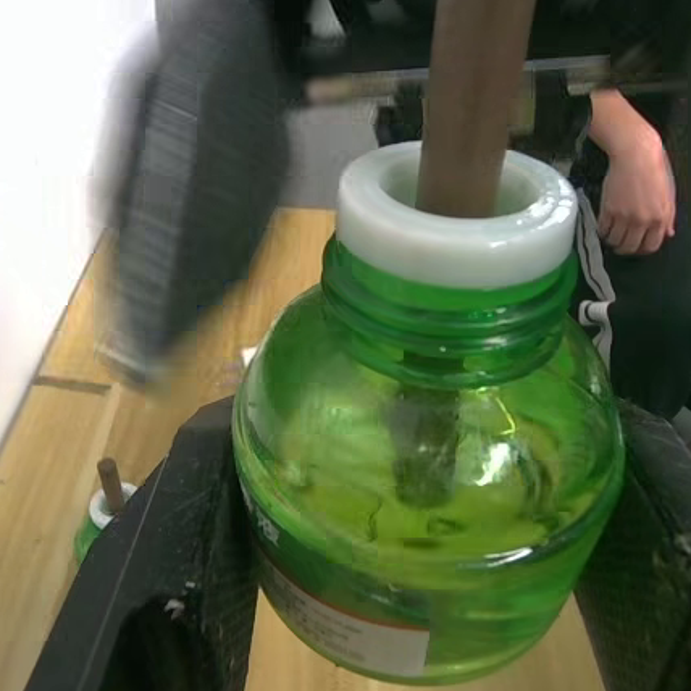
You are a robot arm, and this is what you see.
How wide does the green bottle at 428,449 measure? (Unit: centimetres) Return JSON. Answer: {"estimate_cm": 4.1}
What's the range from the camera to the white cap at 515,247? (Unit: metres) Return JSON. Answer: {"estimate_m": 0.054}
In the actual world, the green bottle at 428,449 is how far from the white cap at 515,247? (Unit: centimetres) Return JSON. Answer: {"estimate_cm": 2.1}
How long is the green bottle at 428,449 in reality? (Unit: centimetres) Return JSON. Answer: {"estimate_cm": 5.9}
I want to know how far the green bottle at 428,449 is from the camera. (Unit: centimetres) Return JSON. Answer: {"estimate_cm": 6.2}
